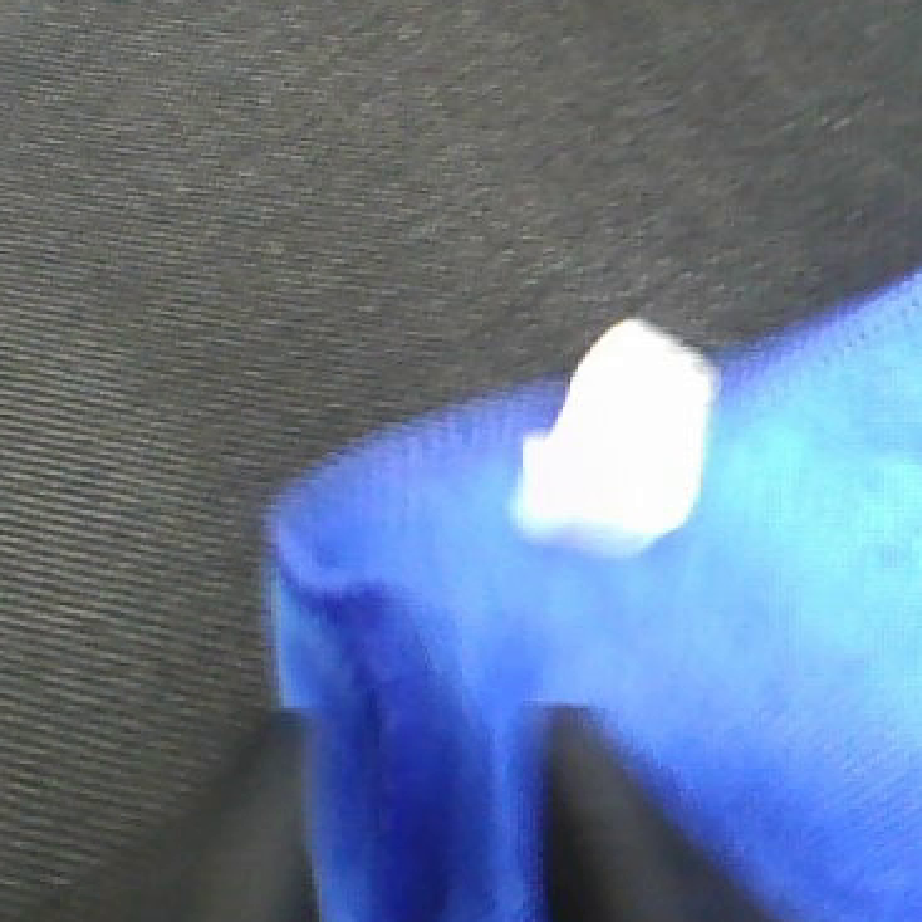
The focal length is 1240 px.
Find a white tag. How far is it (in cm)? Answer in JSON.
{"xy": [621, 440], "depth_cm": 17.1}
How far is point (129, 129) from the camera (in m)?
0.246
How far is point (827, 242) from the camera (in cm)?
20.7
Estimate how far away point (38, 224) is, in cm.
23.8
